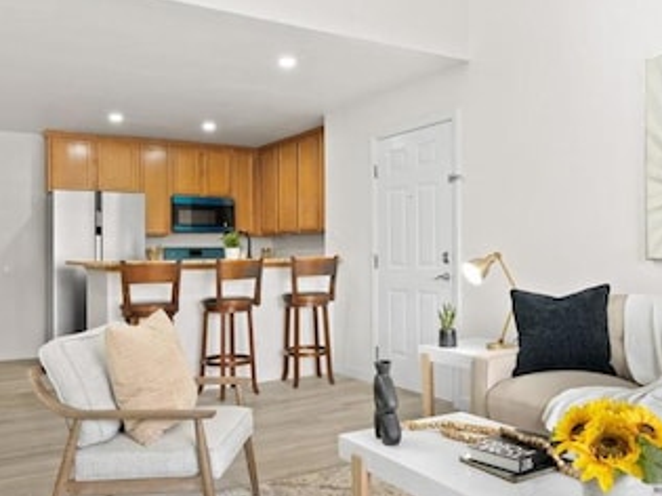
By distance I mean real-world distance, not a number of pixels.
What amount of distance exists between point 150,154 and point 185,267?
2480 millimetres

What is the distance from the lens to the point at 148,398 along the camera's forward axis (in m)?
2.31

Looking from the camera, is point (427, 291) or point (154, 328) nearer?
point (154, 328)

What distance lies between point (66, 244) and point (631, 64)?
5250mm

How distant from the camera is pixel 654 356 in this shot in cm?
293

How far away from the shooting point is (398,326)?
491cm

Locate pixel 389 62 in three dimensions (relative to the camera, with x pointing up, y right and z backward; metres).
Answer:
(1.28, 0.41, -4.24)

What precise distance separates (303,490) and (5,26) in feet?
10.0

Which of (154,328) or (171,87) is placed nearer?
(154,328)

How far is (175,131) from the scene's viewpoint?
6.60 metres

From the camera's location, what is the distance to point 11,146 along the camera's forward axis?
652 cm

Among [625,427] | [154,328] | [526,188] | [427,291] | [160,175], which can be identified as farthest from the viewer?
[160,175]

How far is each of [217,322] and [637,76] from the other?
11.5 ft

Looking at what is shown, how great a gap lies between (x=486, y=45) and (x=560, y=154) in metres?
0.97

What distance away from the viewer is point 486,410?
3.08m

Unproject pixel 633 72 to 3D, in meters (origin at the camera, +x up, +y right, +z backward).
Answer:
(0.94, 1.63, -3.30)

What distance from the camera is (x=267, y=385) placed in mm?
5102

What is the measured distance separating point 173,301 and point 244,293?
0.75m

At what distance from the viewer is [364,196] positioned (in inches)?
207

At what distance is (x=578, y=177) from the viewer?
3560mm

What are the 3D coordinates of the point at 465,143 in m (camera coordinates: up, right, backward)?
(0.73, 0.94, -4.30)

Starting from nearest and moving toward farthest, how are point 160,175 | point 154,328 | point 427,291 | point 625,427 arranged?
point 625,427 → point 154,328 → point 427,291 → point 160,175

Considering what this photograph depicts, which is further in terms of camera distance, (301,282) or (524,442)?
(301,282)
